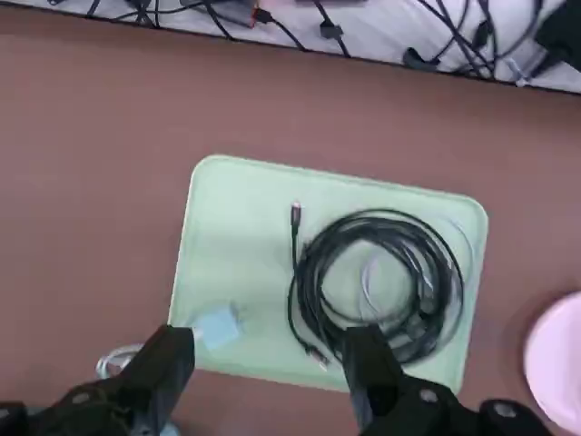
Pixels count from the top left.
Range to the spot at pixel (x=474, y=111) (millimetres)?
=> 450 mm or so.
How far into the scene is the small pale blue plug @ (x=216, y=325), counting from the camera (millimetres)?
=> Close to 442 mm.
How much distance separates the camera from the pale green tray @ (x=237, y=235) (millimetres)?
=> Approximately 445 mm.
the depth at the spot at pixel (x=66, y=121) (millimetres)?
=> Approximately 440 mm.
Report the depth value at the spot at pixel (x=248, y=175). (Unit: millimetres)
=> 444 mm, roughly.
